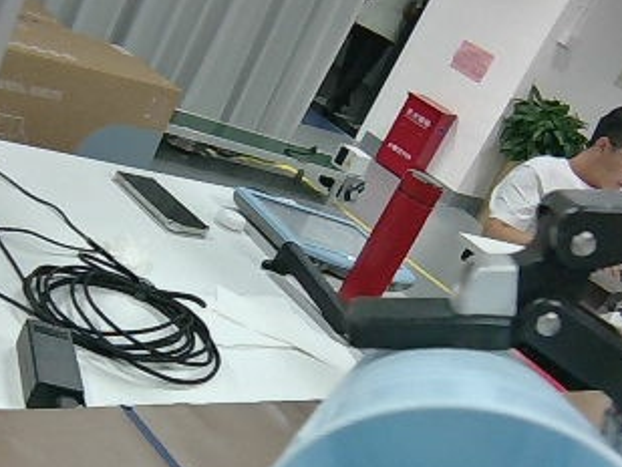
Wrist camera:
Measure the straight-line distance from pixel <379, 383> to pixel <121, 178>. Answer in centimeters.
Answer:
126.3 centimeters
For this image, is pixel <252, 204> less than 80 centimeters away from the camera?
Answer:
no
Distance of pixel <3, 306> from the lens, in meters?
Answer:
0.921 meters
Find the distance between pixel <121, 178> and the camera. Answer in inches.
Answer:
55.8 inches
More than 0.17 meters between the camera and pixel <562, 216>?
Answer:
yes
